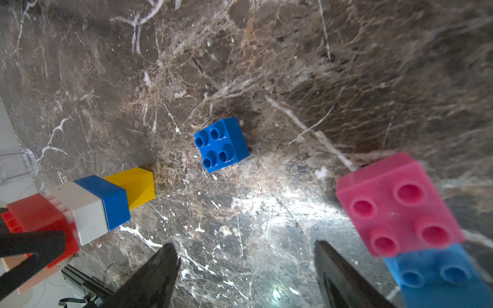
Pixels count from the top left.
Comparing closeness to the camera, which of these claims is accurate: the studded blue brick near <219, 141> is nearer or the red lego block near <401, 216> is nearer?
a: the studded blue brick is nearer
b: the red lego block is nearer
b

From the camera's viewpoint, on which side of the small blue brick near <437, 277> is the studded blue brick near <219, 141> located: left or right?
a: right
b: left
b

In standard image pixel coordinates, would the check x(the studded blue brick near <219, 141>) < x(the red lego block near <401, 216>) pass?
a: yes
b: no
a

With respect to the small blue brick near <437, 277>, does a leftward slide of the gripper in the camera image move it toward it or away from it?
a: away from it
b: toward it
a

